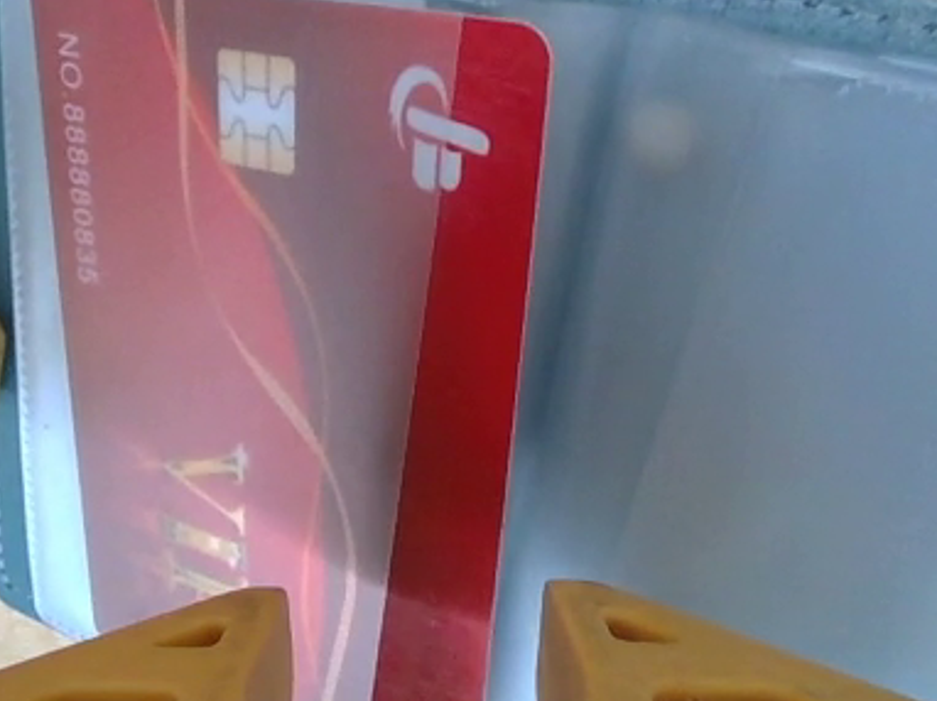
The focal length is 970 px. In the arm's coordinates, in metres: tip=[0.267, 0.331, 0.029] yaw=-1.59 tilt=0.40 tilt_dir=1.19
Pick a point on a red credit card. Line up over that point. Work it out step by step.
Red credit card: at (271, 312)
Where the gripper would land: (444, 585)
Error right in the picture ≈ -0.019 m
Error up in the picture ≈ 0.028 m
Picture right, in the arm's axes = (cos(yaw), sin(yaw)) = (cos(-1.59), sin(-1.59)) = (-0.019, -1.000)
Picture up, in the arm's axes = (-sin(yaw), cos(yaw)) = (1.000, -0.019)
Move = error right × picture right + error up × picture up = -0.019 × (-0.019, -1.000) + 0.028 × (1.000, -0.019) = (0.028, 0.018) m
New position = tip + move = (0.267, 0.331) + (0.028, 0.018) = (0.295, 0.349) m
Length of the move = √(0.028² + 0.018²) = 0.033 m
Lined up before the move (within 0.02 m)? 0.033 ≥ 0.02, so no
